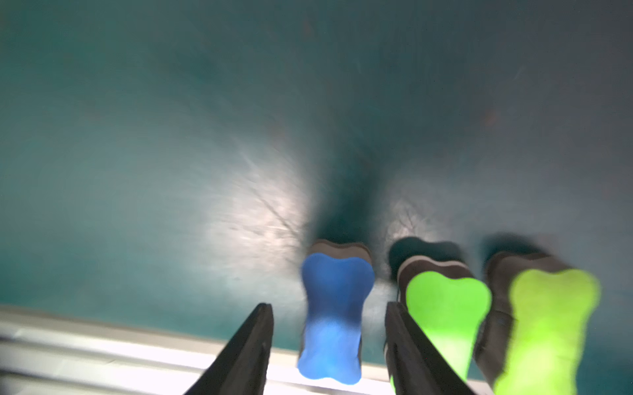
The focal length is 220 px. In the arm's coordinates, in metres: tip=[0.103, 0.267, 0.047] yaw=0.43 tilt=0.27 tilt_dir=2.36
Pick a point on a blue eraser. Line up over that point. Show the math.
Blue eraser: pixel (337, 284)
Where the gripper would land: (332, 294)
Gap right in the image: about 0.003 m
Gap up in the image: about 0.005 m
Image right, in the arm's axes = (cos(yaw), sin(yaw)) = (cos(0.43), sin(0.43)) = (0.909, 0.417)
Image up, in the arm's axes = (-sin(yaw), cos(yaw)) = (-0.417, 0.909)
Move = gap right * image right + gap up * image up = 0.003 * (0.909, 0.417) + 0.005 * (-0.417, 0.909) = (0.001, 0.006) m
Goal = tip + move = (0.103, 0.267) + (0.001, 0.006) = (0.104, 0.273) m
Length of the move = sqrt(0.001^2 + 0.006^2) = 0.006 m
Lined up already (within 0.02 m)? 0.006 < 0.02, so yes
